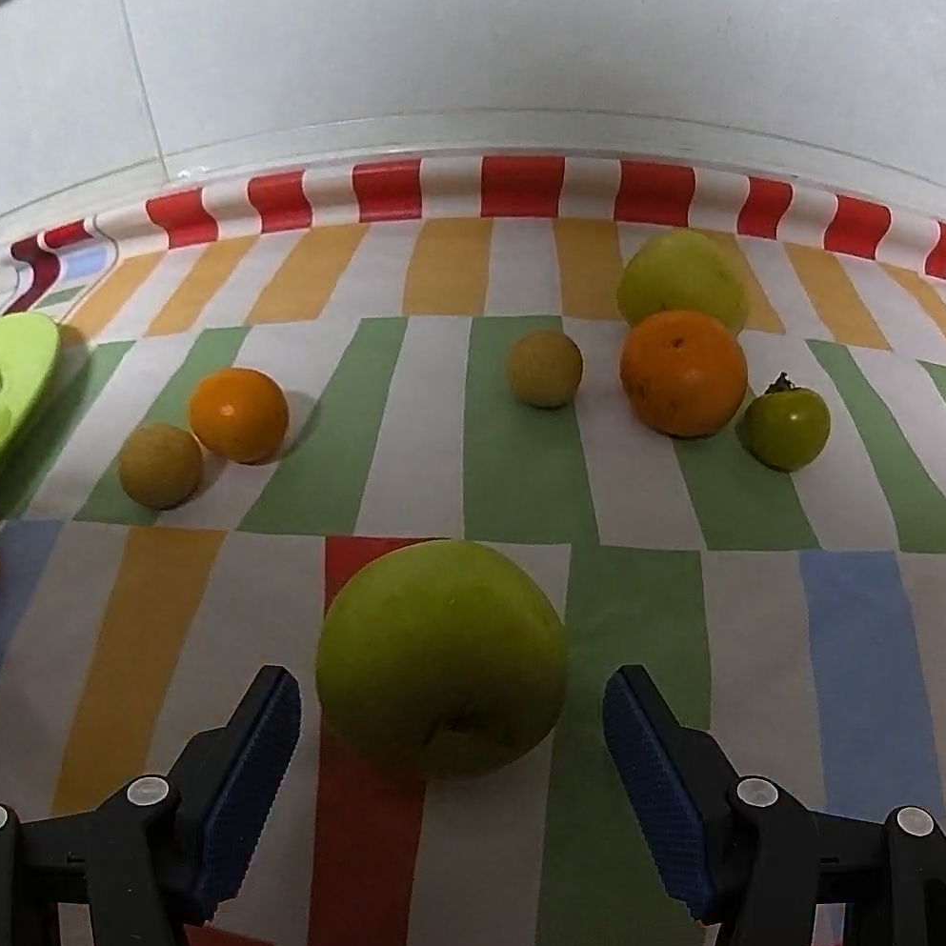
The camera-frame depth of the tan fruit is 17 centimeters.
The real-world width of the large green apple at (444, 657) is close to 5 centimeters.
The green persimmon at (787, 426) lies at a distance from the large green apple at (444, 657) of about 13 centimeters.
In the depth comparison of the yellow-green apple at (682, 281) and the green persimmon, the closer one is the green persimmon.
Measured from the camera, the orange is 17 centimeters away.
